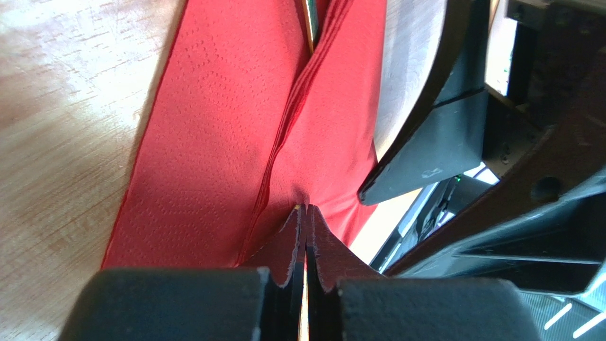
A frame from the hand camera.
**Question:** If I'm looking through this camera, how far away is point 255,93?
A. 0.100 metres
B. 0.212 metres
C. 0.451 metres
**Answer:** A

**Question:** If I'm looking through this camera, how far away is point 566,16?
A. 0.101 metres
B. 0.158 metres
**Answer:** A

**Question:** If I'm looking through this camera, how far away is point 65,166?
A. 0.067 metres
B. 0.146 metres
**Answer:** A

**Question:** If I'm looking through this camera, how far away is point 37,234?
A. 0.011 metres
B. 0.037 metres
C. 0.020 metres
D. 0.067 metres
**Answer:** D

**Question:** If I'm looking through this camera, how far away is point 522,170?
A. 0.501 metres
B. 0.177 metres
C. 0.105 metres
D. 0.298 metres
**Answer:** C

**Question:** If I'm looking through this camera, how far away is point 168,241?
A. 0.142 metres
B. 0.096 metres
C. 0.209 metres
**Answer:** B

